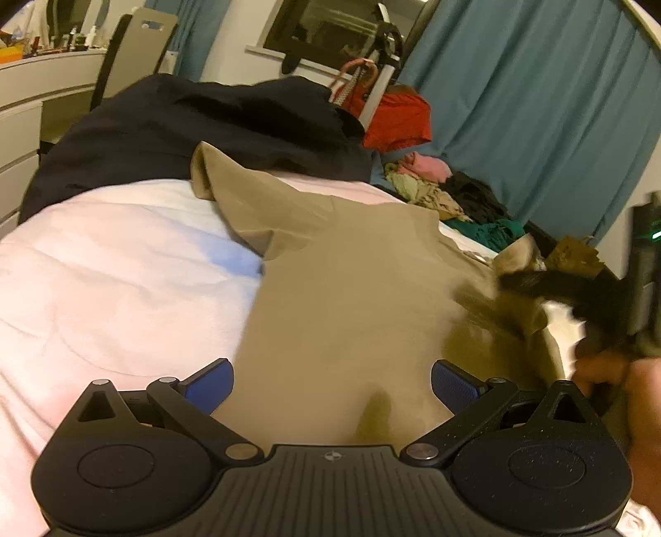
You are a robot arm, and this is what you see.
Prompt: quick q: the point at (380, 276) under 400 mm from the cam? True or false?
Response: True.

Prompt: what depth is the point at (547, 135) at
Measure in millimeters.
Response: It's 1185 mm away.

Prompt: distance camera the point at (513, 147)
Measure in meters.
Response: Roughly 1.259 m from the viewpoint.

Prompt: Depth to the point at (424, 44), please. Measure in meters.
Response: Looks like 1.001 m.

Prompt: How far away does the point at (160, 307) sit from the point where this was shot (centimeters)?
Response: Approximately 18.6 cm.

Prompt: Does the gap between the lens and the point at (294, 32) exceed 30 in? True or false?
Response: True.

